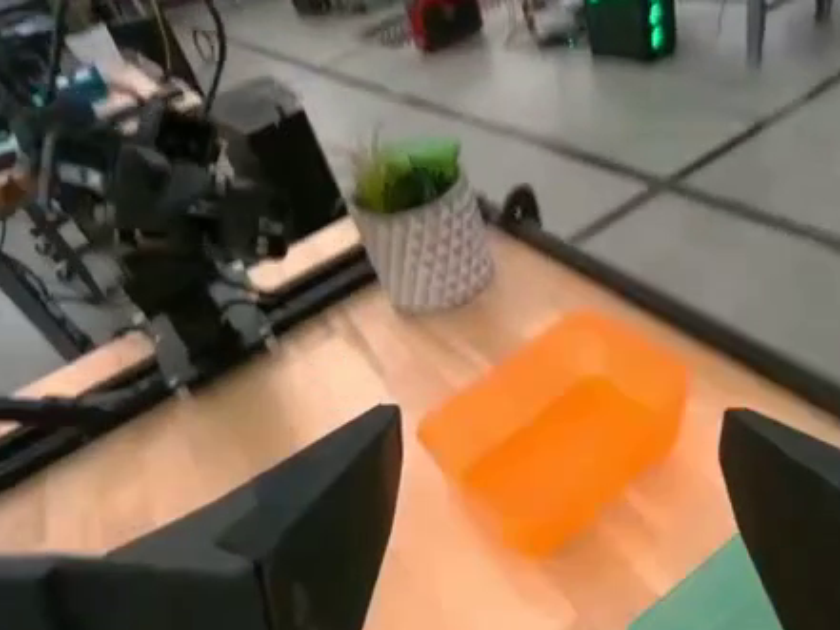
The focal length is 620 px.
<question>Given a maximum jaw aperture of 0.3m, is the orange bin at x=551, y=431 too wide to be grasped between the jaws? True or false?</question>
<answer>false</answer>
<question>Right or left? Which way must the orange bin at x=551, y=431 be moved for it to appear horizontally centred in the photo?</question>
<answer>left</answer>
